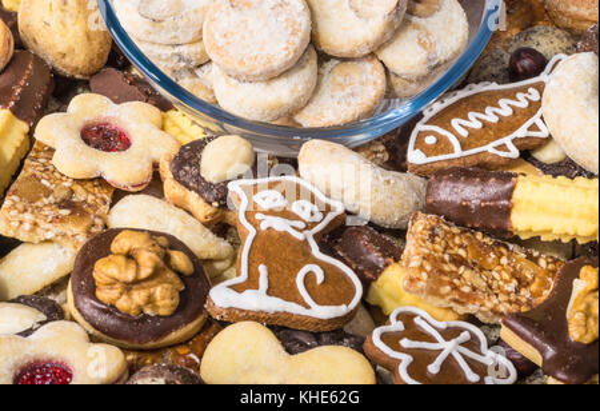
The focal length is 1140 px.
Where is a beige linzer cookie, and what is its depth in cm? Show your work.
Location: (278, 364)
Endpoints: (204, 354), (372, 370)
Size in the image = √((372 - 204)² + (370 - 354)²) = 169 px
True size ≈ 4.8 cm
Depth = focal length · true size / size in the image = 1140 · 4.8 / 169 = 32.4 cm
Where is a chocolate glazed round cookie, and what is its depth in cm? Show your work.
Location: (130, 304)
Endpoints: (71, 278), (204, 303)
Size in the image = √((204 - 71)² + (303 - 278)²) = 135 px
True size ≈ 3.9 cm
Depth = focal length · true size / size in the image = 1140 · 3.9 / 135 = 32.9 cm
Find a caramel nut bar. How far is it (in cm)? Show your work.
Location: (474, 270)
Endpoints: (404, 251), (550, 290)
Size in the image = √((550 - 404)² + (290 - 251)²) = 151 px
True size ≈ 4.5 cm
Depth = focal length · true size / size in the image = 1140 · 4.5 / 151 = 34.0 cm
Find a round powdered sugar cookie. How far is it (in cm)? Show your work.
Location: (268, 91)
Endpoints: (219, 103), (316, 80)
Size in the image = √((316 - 219)² + (103 - 80)²) = 100 px
True size ≈ 3.1 cm
Depth = focal length · true size / size in the image = 1140 · 3.1 / 100 = 35.3 cm
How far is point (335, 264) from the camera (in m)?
0.344
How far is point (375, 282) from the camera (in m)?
0.348
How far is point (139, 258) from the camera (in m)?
0.325
